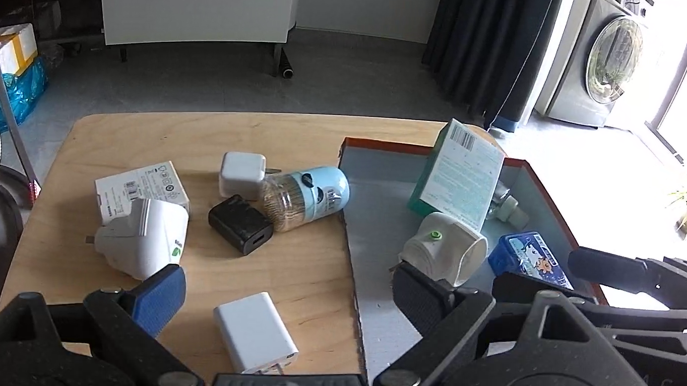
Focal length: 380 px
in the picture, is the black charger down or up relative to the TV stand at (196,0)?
Down

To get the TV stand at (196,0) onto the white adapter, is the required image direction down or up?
Down

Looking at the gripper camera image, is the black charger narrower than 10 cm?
Yes

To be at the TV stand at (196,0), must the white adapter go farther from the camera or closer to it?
Farther

